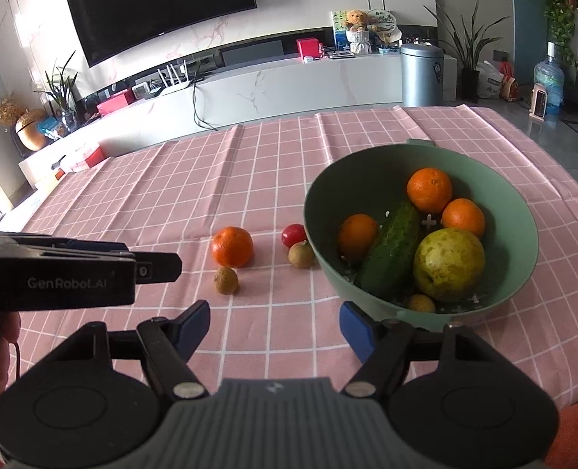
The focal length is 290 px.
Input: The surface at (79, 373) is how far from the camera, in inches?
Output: 2.0 inches
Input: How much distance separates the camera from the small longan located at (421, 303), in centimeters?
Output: 20.4 centimeters
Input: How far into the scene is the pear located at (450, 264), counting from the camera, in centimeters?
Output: 19.1 centimeters
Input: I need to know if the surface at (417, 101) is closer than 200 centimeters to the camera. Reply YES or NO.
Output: YES
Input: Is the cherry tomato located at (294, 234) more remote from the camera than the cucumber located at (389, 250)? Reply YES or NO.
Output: YES
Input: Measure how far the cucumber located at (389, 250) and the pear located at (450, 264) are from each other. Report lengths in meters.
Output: 0.048 meters
